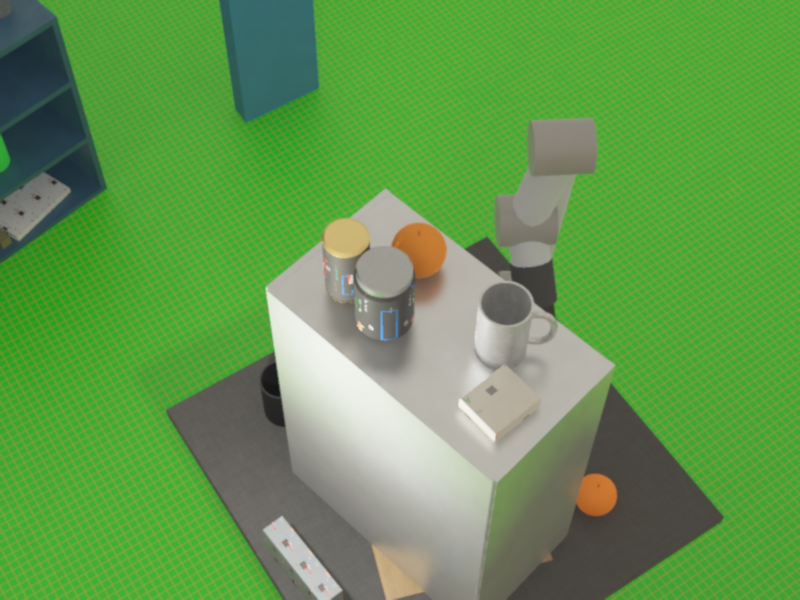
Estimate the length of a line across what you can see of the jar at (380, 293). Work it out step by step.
Physical span ~ 8.1 cm
Edge pixels: (354, 293), (414, 293)
Span in the image = 414 - 354 = 60 px
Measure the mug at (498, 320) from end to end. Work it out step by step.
Physical span ~ 9.6 cm
Edge pixels: (479, 300), (526, 349)
Span in the image = sqrt((526 - 479)**2 + (349 - 300)**2) = 68 px
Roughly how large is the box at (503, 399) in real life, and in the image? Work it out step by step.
Physical span ~ 8.8 cm
Edge pixels: (474, 423), (524, 383)
Span in the image = sqrt((524 - 474)**2 + (423 - 383)**2) = 64 px
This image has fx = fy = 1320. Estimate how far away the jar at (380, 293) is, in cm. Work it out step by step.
Depth = focal length * physical span / span in the image = 1320 * 8.1 / 60 = 178.2 cm
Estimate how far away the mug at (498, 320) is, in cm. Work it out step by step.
Depth = focal length * physical span / span in the image = 1320 * 9.6 / 68 = 186.4 cm
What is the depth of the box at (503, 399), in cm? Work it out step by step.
Depth = focal length * physical span / span in the image = 1320 * 8.8 / 64 = 181.5 cm
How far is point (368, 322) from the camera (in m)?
1.811
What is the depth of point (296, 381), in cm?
205.1
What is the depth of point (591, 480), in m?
2.318
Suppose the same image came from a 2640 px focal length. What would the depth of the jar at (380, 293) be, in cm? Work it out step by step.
Depth = focal length * physical span / span in the image = 2640 * 8.1 / 60 = 356.4 cm
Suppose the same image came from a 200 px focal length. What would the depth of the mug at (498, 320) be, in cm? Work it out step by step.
Depth = focal length * physical span / span in the image = 200 * 9.6 / 68 = 28.2 cm
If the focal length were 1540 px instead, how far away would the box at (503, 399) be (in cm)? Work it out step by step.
Depth = focal length * physical span / span in the image = 1540 * 8.8 / 64 = 211.8 cm
